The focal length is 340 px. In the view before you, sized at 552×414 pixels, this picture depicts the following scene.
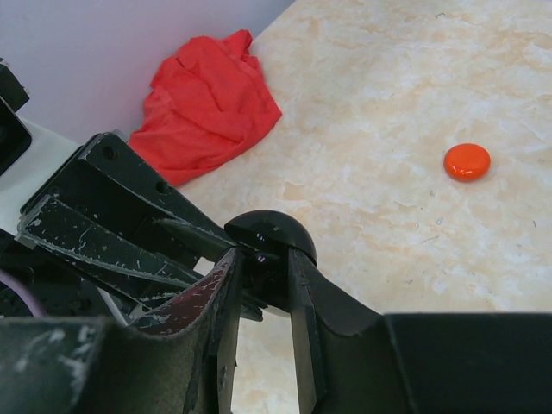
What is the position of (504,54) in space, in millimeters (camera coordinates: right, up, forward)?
(322, 218, 470)

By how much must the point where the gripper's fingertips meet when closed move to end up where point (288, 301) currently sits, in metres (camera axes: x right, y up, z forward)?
(0.009, -0.021, 0.004)

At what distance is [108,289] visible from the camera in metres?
0.17

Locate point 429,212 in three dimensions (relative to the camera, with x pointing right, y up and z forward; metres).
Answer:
(0.180, -0.003, 0.395)

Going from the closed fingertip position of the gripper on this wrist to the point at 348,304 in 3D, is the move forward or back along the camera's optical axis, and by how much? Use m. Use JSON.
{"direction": "back", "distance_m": 0.064}

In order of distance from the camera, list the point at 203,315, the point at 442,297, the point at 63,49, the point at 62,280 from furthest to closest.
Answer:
the point at 63,49 > the point at 442,297 > the point at 62,280 > the point at 203,315

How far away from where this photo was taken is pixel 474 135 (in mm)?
424

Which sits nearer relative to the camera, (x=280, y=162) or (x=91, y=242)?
(x=91, y=242)

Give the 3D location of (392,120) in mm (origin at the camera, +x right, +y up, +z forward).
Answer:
(165, 127, 478)

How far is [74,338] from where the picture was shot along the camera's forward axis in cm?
3.2

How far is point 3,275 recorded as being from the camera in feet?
0.81

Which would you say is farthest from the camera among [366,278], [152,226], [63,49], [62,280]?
[63,49]

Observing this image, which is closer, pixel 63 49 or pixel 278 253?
pixel 278 253

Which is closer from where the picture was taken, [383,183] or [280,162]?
[383,183]

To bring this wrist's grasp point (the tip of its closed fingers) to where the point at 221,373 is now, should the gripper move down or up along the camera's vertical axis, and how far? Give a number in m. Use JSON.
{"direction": "down", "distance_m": 0.020}

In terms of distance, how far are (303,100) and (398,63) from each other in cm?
15.8

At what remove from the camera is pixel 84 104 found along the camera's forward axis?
59.3 cm

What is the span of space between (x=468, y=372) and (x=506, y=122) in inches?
19.31

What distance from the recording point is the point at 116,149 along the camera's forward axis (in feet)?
0.59

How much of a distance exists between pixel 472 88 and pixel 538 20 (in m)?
0.15

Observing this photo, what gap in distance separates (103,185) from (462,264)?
1.139ft

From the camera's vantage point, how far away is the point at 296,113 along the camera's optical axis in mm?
546

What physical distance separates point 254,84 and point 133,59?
9.31 inches

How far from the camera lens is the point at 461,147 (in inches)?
15.77

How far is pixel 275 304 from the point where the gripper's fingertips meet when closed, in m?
0.02

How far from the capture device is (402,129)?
18.27 inches

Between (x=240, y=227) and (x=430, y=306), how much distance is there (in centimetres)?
27.7
